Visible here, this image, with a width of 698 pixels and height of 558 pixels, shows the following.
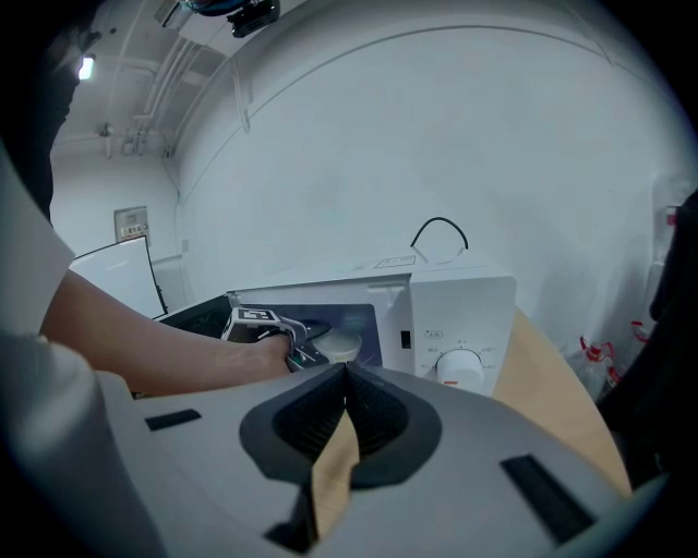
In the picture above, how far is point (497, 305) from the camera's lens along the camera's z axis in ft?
0.292

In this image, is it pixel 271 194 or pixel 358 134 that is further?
pixel 271 194

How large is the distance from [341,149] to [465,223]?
23.71 inches

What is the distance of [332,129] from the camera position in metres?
0.604

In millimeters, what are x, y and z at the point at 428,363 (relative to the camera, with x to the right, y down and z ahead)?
(68, 72, 124)

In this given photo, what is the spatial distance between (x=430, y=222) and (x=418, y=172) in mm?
206

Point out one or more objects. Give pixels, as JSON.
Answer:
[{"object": "bowl", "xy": [340, 348]}]

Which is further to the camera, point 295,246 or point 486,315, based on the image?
point 295,246

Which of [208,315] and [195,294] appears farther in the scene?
[195,294]

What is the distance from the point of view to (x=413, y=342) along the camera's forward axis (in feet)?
0.414

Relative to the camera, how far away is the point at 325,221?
2.448 feet

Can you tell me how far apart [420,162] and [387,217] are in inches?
9.97

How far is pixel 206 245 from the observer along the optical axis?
1294 mm

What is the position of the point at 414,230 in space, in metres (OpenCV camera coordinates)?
(0.263, -0.192, 0.608)

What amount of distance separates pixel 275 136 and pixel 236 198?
0.509 meters

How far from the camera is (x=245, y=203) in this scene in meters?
0.928

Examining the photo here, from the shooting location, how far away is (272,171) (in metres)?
0.788

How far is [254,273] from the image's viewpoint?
1059 mm
